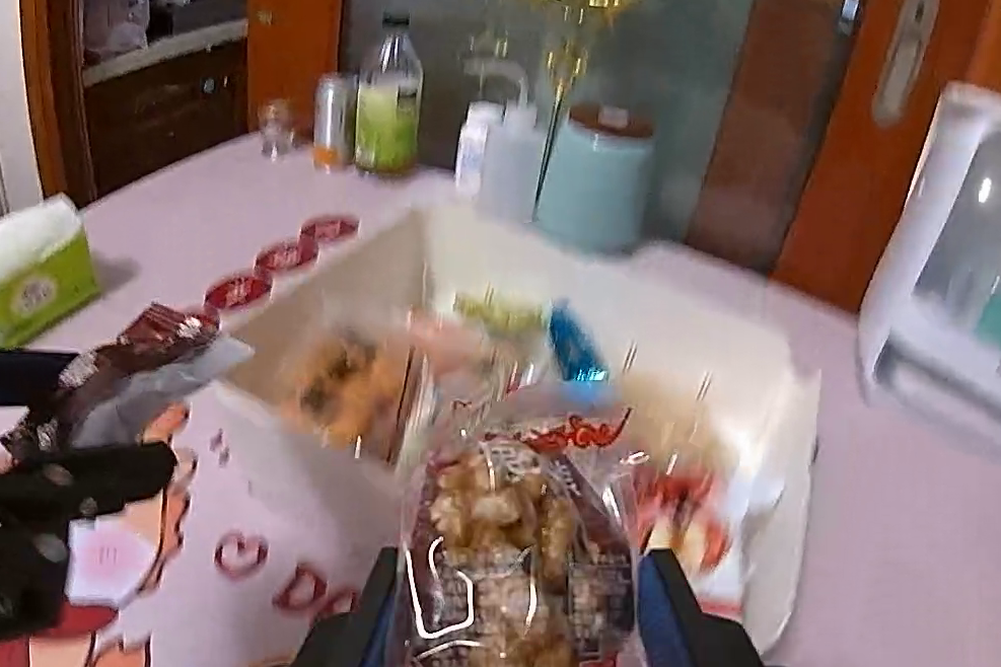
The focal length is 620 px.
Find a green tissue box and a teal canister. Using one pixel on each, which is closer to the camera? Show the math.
Green tissue box: pixel (59, 283), depth ≈ 39.9 cm
Teal canister: pixel (600, 172), depth ≈ 56.1 cm
Compare the depths: 39.9 < 56.1
Closer: green tissue box
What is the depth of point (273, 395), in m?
0.323
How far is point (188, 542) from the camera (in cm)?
30.5
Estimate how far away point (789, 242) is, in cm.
63.7
